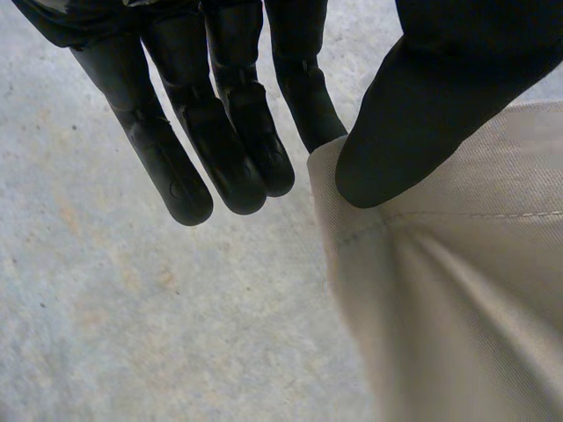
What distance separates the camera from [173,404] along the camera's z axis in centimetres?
56.1

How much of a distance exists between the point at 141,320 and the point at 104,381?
109 millimetres

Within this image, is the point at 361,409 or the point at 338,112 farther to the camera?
the point at 338,112

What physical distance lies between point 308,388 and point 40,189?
588 mm

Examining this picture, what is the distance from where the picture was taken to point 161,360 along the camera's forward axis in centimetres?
57.4

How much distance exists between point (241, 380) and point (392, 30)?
0.791 meters

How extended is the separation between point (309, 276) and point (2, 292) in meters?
0.519

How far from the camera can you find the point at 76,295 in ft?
1.906

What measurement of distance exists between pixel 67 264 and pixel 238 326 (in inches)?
12.39

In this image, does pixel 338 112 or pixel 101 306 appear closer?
pixel 101 306

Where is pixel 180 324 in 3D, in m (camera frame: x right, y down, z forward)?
(-0.174, 0.190, 0.589)

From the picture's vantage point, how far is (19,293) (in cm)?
57.2

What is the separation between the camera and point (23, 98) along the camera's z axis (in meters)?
0.646

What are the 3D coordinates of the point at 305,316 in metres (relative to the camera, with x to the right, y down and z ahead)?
(0.042, 0.184, 0.615)

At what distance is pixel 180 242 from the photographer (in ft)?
2.035

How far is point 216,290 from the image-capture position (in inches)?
23.95

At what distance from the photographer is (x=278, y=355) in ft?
1.955

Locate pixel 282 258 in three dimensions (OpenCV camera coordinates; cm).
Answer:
(0.1, 8.2, 63.4)

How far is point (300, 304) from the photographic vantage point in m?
0.619

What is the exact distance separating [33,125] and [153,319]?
1.398ft
